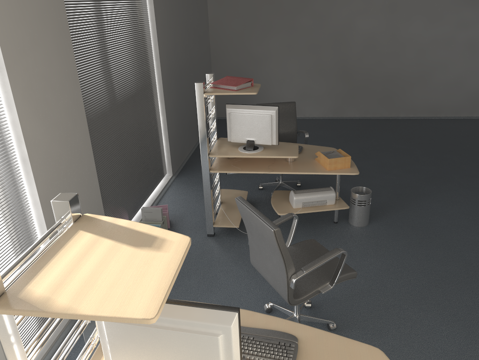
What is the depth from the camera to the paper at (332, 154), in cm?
399.1
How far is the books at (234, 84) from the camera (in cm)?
386.6
